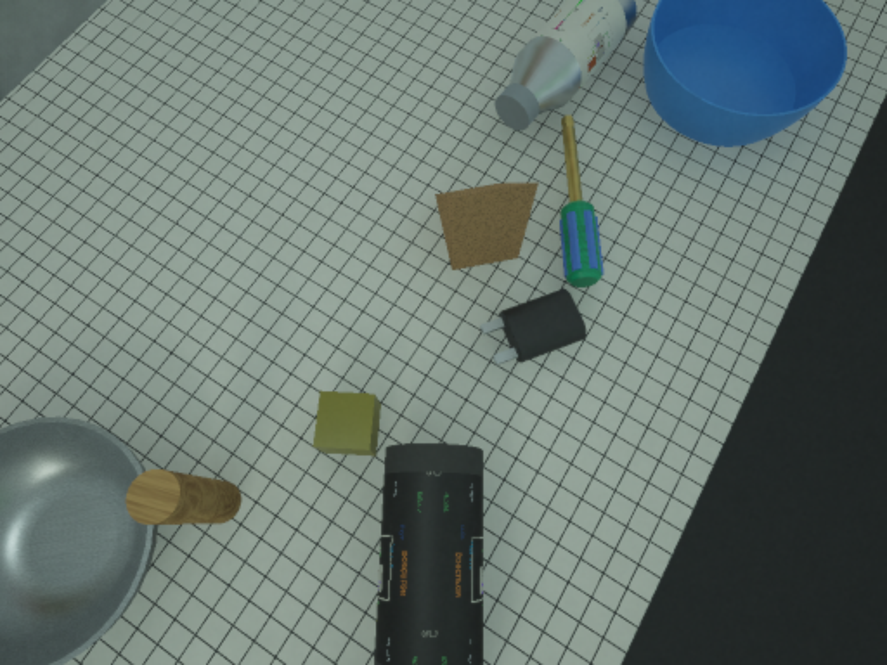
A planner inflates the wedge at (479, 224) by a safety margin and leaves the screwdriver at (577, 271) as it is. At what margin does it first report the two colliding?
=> 0.029 meters
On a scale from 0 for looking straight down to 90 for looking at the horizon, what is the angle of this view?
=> 18°
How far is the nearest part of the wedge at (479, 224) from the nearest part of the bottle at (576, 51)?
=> 0.041 meters
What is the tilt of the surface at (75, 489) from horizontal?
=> 3°
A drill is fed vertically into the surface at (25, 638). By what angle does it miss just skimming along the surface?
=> 41°
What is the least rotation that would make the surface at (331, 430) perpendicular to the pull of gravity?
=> 0°
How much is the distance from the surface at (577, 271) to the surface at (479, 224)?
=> 0.077 meters
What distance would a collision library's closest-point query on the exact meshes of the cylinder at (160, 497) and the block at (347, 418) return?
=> 0.056 meters
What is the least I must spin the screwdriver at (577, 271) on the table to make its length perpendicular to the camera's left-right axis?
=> 0°
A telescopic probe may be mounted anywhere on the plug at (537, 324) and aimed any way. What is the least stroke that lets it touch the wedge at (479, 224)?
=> 0.036 meters
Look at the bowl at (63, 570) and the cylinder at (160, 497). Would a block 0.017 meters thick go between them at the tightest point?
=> no
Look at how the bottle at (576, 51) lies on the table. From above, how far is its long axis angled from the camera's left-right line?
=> 52°
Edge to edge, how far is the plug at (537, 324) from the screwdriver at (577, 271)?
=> 0.008 meters
